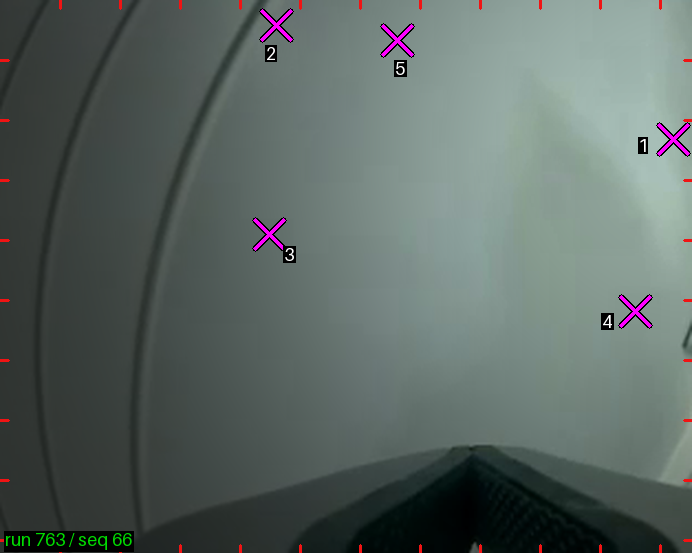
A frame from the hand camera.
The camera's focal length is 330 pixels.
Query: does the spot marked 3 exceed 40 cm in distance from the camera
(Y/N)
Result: N
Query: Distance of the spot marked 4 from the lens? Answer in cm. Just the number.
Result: 20.2
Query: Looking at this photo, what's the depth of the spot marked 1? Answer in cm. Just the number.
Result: 18.0
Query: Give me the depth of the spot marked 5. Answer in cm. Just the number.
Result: 17.4
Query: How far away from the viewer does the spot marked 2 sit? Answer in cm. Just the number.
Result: 17.3
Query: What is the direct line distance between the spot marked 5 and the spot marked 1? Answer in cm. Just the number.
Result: 24.4
